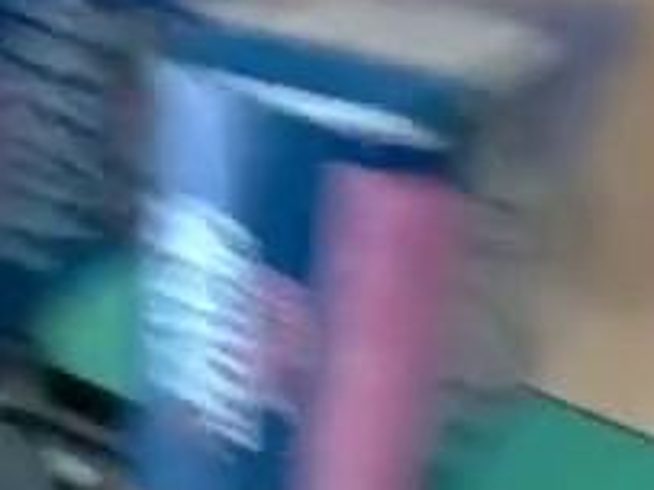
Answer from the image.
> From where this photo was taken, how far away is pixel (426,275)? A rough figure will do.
Around 0.12 m.
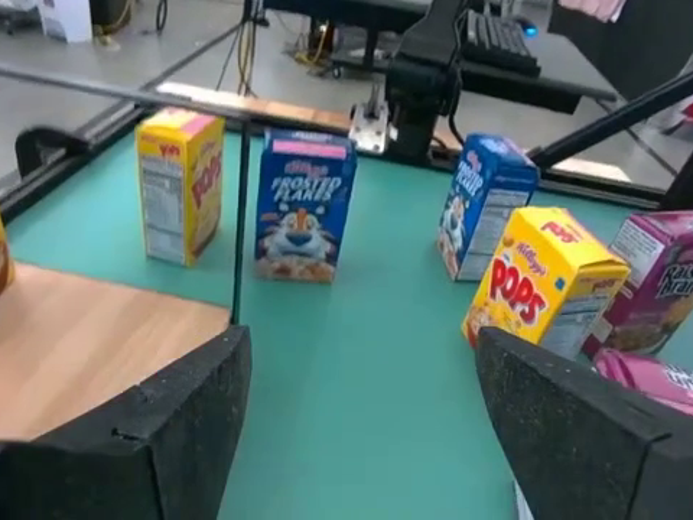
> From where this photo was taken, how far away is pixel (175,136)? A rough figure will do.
Around 0.34 m.
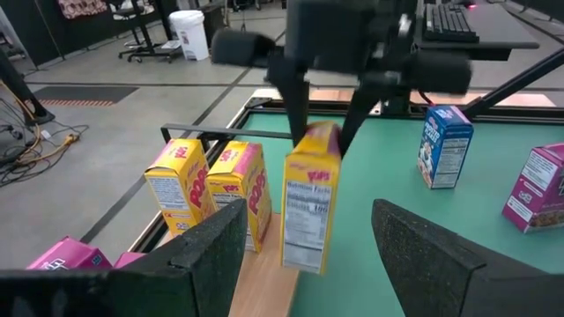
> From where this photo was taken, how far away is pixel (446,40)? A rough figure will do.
Around 0.90 m.
